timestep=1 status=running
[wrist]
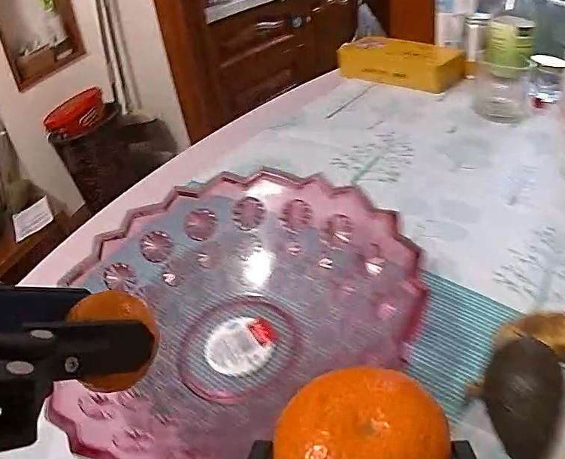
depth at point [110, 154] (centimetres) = 142
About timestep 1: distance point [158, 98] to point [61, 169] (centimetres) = 44
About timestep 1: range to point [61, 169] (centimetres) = 157
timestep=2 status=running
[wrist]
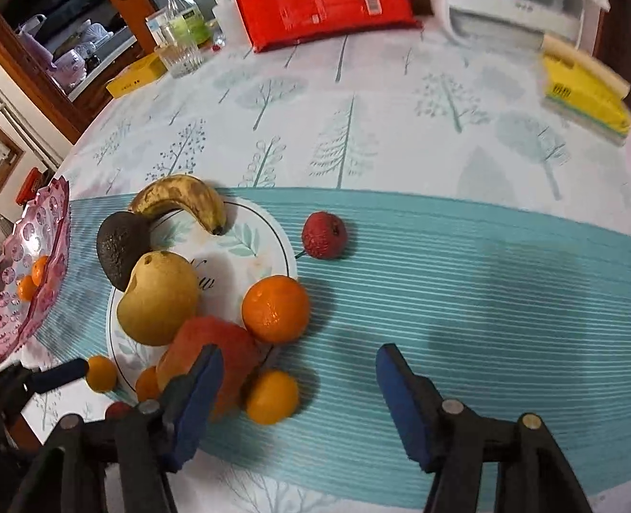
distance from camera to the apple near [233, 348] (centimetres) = 15
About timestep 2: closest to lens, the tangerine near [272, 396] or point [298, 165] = tangerine near [272, 396]
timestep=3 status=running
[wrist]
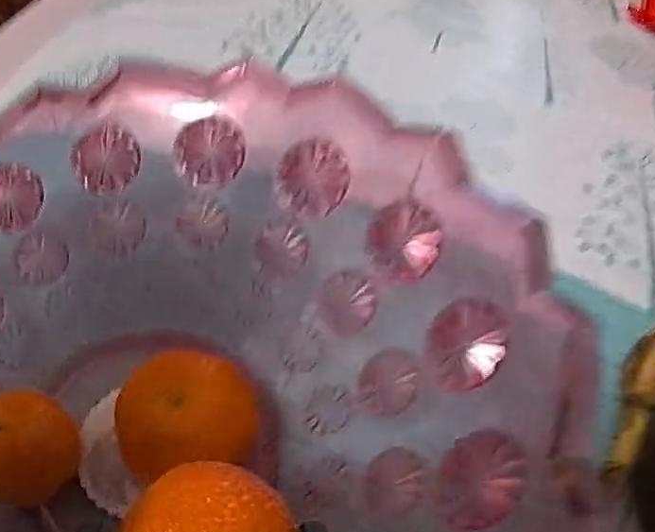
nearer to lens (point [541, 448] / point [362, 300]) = point [541, 448]
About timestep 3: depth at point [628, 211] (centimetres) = 28
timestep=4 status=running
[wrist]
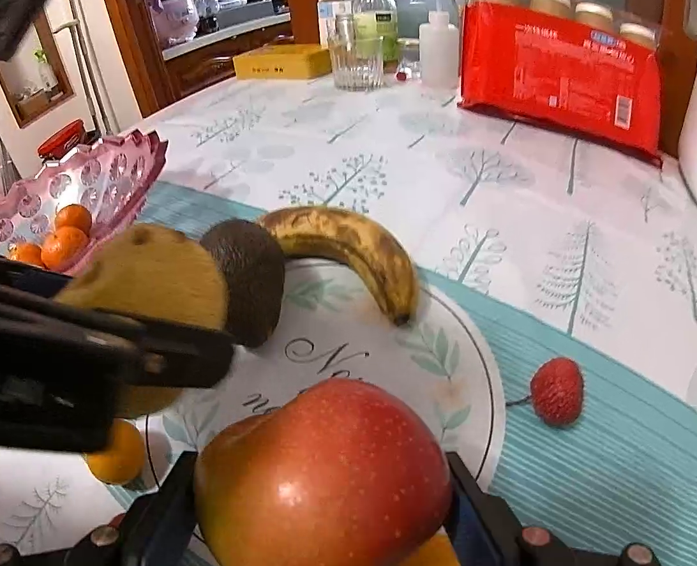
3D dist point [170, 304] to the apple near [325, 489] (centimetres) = 7
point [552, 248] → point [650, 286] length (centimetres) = 9
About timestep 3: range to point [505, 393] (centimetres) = 16
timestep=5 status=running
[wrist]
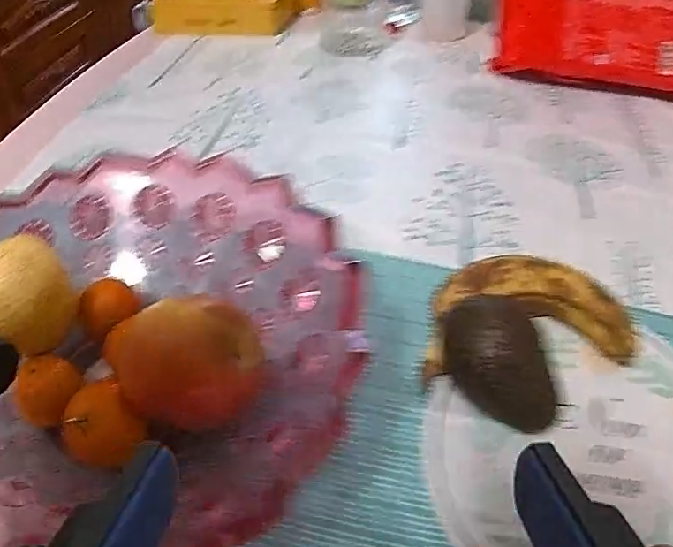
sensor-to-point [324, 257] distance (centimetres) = 28
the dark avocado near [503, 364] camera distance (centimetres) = 26
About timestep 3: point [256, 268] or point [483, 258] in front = point [483, 258]
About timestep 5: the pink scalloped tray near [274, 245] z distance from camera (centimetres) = 31
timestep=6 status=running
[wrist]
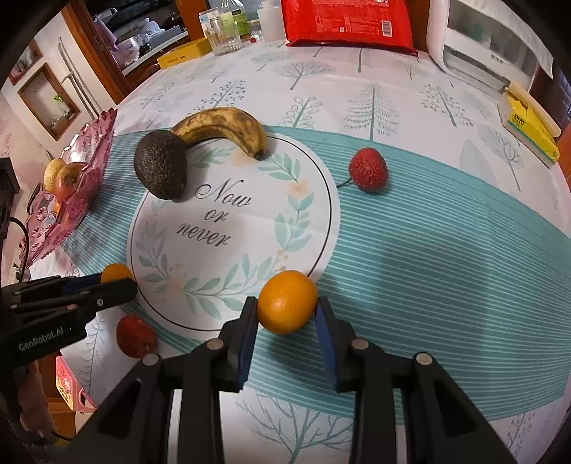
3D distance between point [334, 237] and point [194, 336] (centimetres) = 13
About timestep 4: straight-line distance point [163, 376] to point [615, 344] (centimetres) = 26
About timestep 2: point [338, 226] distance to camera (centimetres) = 20
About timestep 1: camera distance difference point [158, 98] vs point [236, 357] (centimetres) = 118
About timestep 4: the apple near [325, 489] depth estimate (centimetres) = 7
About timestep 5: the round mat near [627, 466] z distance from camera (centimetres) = 26
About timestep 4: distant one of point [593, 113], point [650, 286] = point [593, 113]
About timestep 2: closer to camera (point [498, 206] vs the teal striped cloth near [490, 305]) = teal striped cloth near [490, 305]
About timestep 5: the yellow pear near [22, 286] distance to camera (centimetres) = 24
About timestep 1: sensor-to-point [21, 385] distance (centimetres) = 9
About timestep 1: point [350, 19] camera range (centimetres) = 188
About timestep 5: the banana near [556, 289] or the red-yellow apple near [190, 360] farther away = banana
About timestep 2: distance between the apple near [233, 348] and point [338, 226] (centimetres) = 11
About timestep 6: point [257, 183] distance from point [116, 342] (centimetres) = 20
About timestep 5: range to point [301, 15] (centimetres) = 70
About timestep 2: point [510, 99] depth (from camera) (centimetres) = 26
